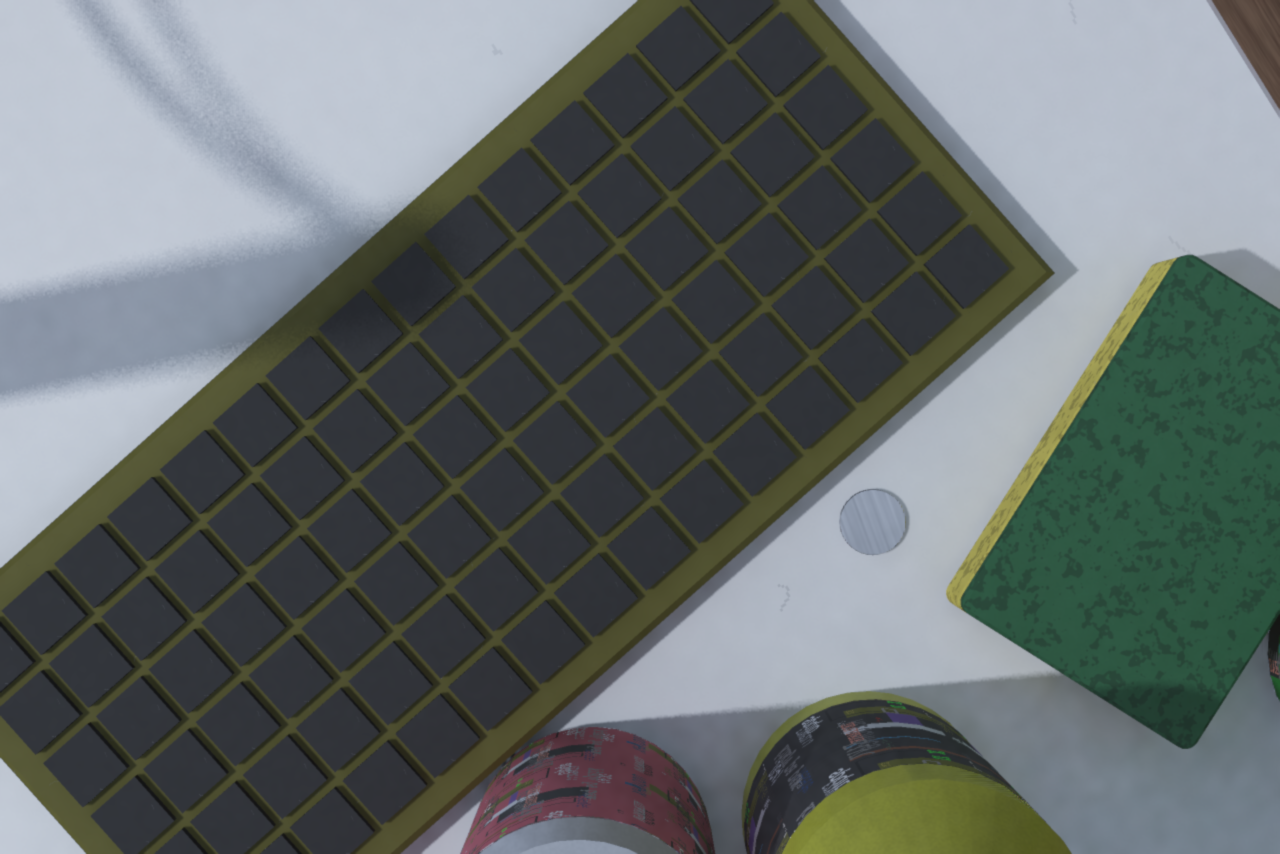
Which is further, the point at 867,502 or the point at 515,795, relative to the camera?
the point at 867,502

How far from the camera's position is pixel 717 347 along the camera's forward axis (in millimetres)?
512

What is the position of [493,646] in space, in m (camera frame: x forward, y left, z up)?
(0.513, 0.040, -0.059)

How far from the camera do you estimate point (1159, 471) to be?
49.6cm

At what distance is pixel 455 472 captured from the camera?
0.509 m

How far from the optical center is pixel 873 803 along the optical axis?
1.316ft

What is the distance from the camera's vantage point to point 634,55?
51.1 centimetres

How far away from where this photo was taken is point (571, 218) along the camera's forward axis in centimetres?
50.8

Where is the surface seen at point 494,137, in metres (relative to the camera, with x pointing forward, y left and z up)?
(0.511, 0.039, 0.078)

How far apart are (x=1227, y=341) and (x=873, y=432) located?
9.5cm

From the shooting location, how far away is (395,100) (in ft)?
1.722

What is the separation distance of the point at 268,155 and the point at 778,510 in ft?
0.562

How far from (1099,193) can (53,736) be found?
321mm

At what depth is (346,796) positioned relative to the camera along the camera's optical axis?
513 millimetres

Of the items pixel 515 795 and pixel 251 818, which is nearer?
pixel 515 795

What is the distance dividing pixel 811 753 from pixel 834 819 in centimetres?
6.7

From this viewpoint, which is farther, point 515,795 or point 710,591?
point 710,591
